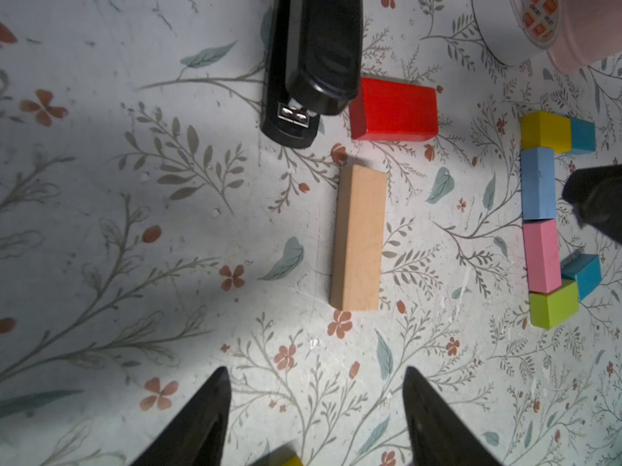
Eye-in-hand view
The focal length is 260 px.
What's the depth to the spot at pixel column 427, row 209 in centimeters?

18.5 centimetres

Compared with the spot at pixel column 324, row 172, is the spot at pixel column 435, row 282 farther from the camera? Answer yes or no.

yes

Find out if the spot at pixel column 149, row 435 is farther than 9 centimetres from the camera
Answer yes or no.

yes

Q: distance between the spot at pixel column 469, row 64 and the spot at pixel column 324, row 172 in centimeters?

16.4 centimetres

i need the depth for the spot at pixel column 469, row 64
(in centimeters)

20.7 centimetres

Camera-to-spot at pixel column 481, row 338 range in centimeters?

21.1 centimetres

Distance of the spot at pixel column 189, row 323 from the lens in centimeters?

11.8 centimetres

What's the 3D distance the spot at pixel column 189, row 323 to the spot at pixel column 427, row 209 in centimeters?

16.2 centimetres

